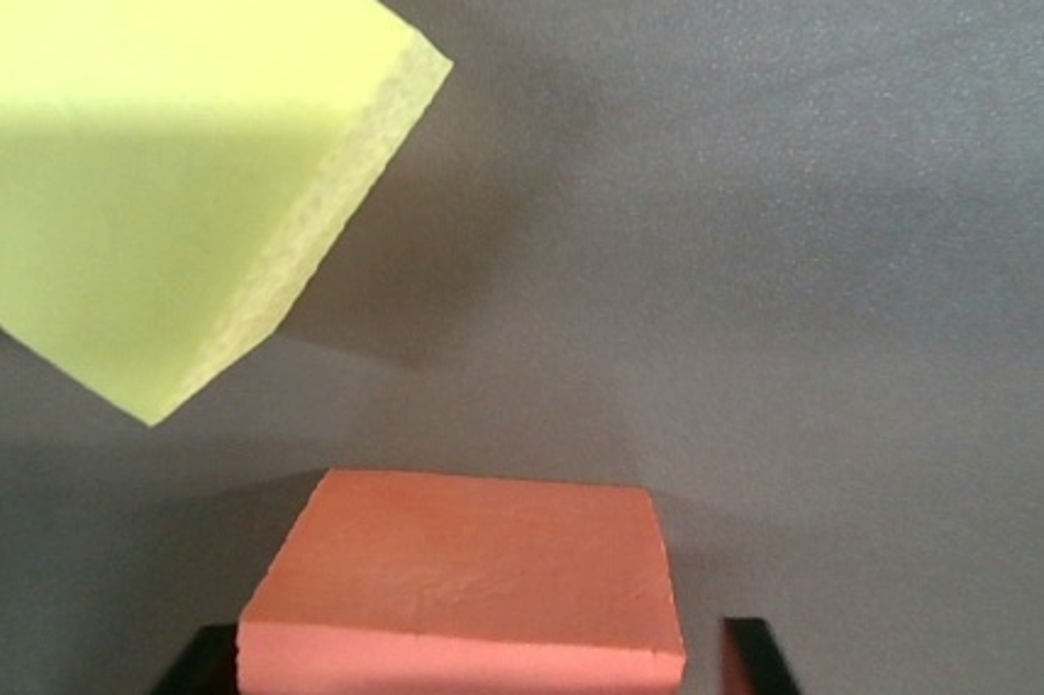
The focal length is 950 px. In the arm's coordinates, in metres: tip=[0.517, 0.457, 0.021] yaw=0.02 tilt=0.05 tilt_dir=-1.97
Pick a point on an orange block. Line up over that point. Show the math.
Orange block: pixel (454, 691)
Spot straight below the gripper: (485, 649)
Gap right in the picture ~ -0.001 m
Gap up in the picture ~ 0.016 m, after correcting for the viewing angle (in raw pixels, the point is below the landing spot)
Picture right, in the arm's axes = (cos(yaw), sin(yaw)) = (cos(0.02), sin(0.02)) = (1.000, 0.020)
Picture up, in the arm's axes = (-sin(yaw), cos(yaw)) = (-0.020, 1.000)
Move = gap right * picture right + gap up * picture up = -0.001 * (1.000, 0.020) + 0.016 * (-0.020, 1.000) = (-0.001, 0.016) m
New position = tip + move = (0.517, 0.457) + (-0.001, 0.016) = (0.516, 0.473) m
Length of the move = sqrt((-0.001)**2 + 0.016**2) = 0.016 m
Lined up already (within 0.02 m)? 0.016 < 0.02, so yes
